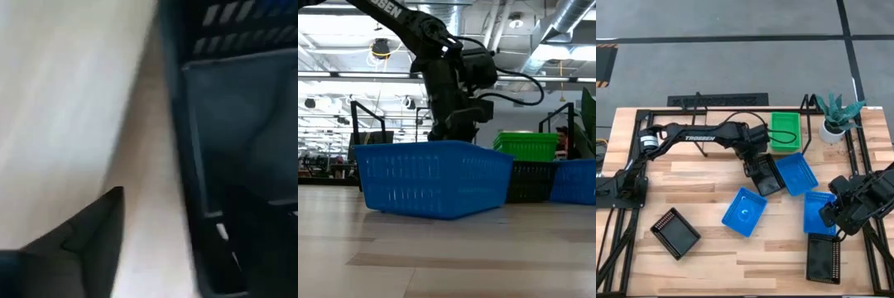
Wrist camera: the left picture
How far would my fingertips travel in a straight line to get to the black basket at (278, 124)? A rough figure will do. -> 7 cm
